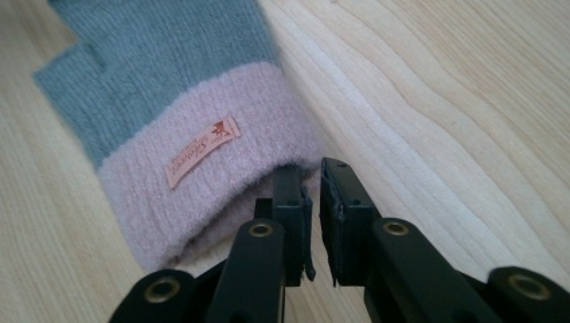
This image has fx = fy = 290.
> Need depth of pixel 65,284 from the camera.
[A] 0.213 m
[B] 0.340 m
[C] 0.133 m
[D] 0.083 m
[C]
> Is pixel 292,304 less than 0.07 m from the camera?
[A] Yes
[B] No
[B]
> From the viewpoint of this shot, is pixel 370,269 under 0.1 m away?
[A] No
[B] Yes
[B]
